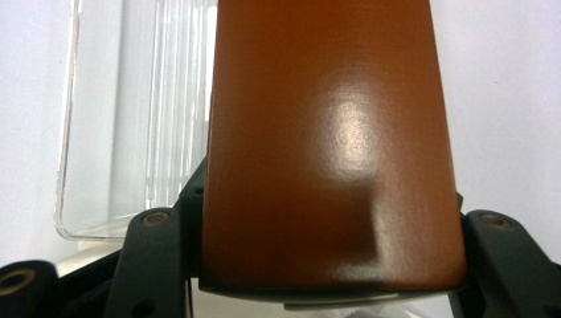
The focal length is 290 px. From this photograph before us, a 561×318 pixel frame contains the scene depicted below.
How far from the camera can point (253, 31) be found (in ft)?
0.247

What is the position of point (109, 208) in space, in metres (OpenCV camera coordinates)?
(-0.136, 0.039, 0.226)

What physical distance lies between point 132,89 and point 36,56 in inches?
3.88

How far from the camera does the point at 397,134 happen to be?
0.071 meters

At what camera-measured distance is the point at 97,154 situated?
0.754 feet

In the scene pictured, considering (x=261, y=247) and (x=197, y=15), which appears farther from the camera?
(x=197, y=15)

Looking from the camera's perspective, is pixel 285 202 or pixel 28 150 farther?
pixel 28 150

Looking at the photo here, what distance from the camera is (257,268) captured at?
6.8 centimetres

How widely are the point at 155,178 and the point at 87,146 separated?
0.215ft

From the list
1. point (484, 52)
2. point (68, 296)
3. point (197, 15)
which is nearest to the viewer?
point (68, 296)

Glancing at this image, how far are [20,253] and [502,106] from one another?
15.08 inches

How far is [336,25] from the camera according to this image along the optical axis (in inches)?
2.95

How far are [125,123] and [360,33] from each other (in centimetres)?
21.1

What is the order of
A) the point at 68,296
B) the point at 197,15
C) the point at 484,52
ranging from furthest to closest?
1. the point at 197,15
2. the point at 484,52
3. the point at 68,296

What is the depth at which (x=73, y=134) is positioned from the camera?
23.4cm

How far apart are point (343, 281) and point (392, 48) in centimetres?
5.9

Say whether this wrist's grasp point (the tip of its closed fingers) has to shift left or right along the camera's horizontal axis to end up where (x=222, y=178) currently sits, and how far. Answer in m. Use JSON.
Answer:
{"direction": "left", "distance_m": 0.024}

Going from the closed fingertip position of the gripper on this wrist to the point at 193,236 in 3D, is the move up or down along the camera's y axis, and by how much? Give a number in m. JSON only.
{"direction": "down", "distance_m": 0.019}

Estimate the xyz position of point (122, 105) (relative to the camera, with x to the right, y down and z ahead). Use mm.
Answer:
(-127, -43, 229)

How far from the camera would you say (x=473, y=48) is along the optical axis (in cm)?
19.5

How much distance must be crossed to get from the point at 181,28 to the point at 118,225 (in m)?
0.163

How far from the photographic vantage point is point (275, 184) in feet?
0.229

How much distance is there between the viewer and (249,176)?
0.070m

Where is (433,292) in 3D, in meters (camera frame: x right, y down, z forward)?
(0.036, 0.031, 0.067)

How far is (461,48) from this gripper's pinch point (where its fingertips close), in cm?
16.2

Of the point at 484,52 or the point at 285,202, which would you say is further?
the point at 484,52

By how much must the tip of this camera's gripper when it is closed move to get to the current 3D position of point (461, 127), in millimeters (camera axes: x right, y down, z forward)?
(112, -23, 81)
